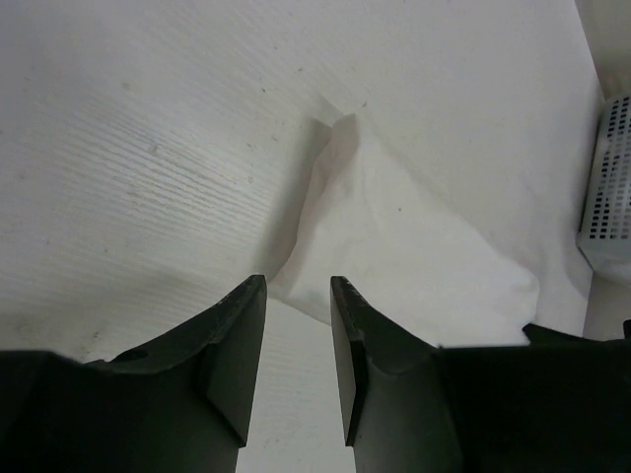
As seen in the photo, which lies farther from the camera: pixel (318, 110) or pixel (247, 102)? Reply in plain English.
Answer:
pixel (318, 110)
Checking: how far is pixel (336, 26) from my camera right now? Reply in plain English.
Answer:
22.2 centimetres from the camera.
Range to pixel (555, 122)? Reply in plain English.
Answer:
Pixel (555, 122) sits about 49.7 centimetres away.
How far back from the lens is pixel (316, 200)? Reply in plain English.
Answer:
It's 21.6 centimetres away.
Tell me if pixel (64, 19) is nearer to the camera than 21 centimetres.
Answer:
Yes.
